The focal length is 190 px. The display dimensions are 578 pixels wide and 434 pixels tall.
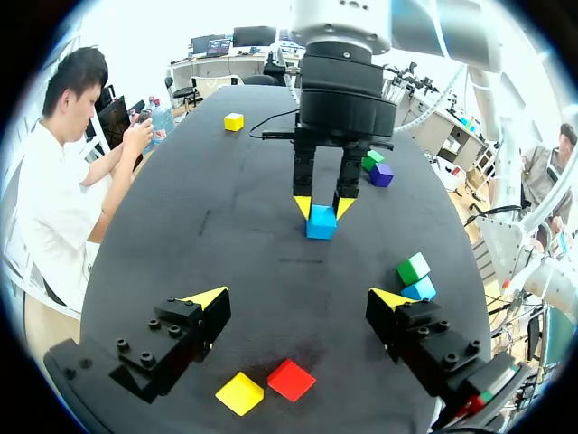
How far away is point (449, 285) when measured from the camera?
0.726 feet

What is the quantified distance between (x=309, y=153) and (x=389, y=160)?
0.29 m

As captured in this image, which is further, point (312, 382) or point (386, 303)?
point (312, 382)

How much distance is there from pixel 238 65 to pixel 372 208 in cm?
308.3

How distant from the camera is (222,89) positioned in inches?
21.74

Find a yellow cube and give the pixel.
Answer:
(239, 394)

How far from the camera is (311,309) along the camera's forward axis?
0.619ft

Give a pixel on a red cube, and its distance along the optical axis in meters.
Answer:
[291,380], 0.120 meters

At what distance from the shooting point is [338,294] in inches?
7.96

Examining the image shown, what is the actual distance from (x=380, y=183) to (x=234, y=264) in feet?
0.89

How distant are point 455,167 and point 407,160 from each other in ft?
6.51

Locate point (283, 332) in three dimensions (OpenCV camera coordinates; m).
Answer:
(-0.015, 0.113, 0.171)

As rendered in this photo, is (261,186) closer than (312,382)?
No

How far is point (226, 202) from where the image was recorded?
25.3cm

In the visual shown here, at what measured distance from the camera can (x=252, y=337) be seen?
162mm

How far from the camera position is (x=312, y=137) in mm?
170

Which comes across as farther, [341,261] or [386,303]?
[341,261]

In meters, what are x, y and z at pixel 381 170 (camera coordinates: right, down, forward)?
(0.145, -0.088, 0.299)

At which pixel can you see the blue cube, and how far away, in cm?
(321,221), 22.0 cm

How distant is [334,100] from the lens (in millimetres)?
115
